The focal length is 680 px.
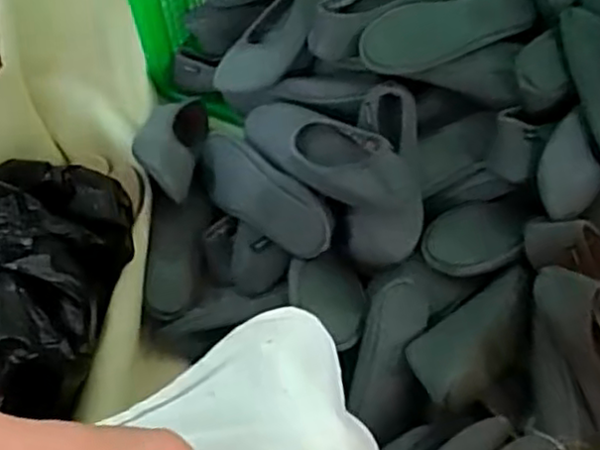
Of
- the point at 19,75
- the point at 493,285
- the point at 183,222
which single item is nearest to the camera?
the point at 493,285

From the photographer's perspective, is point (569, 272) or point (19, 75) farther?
point (19, 75)

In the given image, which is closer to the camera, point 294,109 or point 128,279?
point 128,279

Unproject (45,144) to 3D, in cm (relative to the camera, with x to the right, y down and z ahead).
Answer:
(-39.4, -12.5, 103.6)

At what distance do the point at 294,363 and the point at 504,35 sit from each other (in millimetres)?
629

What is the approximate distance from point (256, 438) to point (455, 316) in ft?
1.440

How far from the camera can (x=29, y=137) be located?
102.8cm

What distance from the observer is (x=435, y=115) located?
0.928 m

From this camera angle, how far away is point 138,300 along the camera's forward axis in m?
0.844

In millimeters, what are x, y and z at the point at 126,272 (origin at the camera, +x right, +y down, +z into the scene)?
(-207, 56, 811)

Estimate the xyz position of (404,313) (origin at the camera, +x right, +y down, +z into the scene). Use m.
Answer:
(0.116, 0.099, 0.773)

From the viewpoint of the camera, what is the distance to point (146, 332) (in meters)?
0.843

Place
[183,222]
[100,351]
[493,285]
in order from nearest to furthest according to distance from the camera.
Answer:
[100,351] < [493,285] < [183,222]

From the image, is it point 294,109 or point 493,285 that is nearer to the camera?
point 493,285

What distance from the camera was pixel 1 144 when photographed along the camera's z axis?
39.76 inches

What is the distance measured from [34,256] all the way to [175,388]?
0.318 metres

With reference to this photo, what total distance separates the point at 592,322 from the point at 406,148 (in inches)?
11.19

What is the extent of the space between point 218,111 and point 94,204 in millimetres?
325

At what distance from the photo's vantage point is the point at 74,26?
1003 mm

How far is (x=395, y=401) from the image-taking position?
0.763 m

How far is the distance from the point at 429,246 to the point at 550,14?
34.1 centimetres

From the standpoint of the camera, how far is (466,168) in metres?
0.910

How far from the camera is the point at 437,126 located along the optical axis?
36.38 inches
